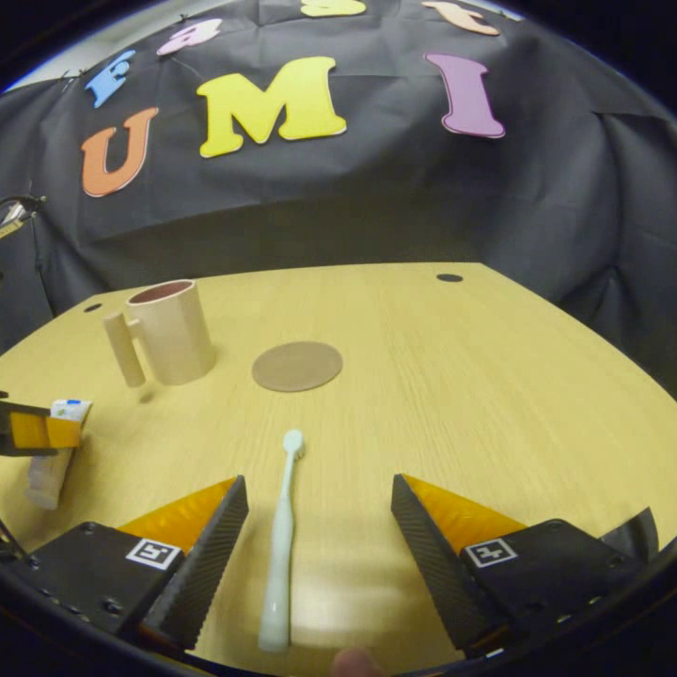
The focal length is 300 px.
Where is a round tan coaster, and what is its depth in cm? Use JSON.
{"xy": [301, 365], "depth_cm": 29.5}
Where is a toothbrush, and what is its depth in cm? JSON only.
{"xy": [292, 448], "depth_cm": 18.3}
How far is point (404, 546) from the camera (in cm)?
12.2
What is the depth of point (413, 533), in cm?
10.2
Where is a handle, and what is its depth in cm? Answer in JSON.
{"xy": [117, 325], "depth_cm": 20.7}
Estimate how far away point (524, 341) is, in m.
0.29
